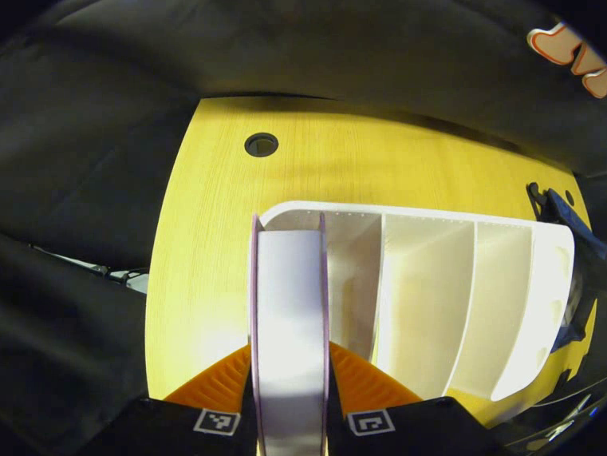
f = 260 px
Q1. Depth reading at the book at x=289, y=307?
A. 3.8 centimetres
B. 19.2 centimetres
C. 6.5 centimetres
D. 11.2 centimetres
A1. D.

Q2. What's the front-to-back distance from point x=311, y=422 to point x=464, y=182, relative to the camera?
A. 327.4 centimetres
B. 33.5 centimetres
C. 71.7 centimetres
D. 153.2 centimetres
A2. B.

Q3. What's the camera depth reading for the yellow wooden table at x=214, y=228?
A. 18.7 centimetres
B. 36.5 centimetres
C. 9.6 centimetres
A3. B.

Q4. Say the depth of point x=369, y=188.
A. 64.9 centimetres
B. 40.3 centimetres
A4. B.

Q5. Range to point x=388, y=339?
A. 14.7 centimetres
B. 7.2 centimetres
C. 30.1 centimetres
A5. C.

